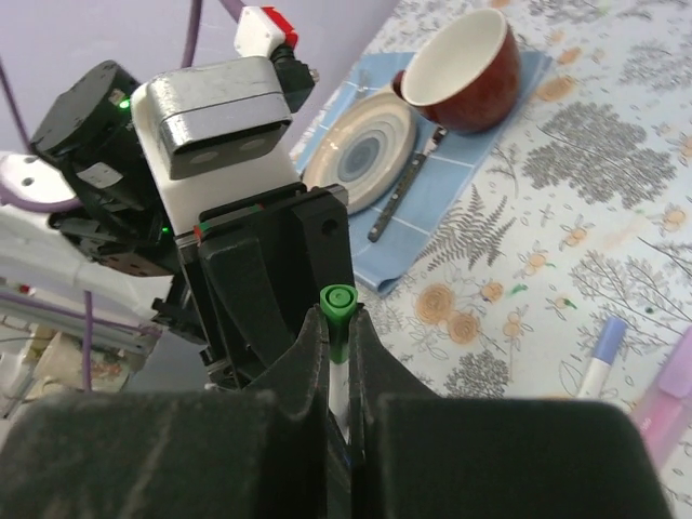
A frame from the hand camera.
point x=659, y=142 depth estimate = 316 millimeters.
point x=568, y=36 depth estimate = 423 millimeters.
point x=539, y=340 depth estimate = 315 millimeters.
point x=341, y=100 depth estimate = 690 millimeters.
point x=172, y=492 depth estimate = 30 millimeters.
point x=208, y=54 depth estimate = 660 millimeters.
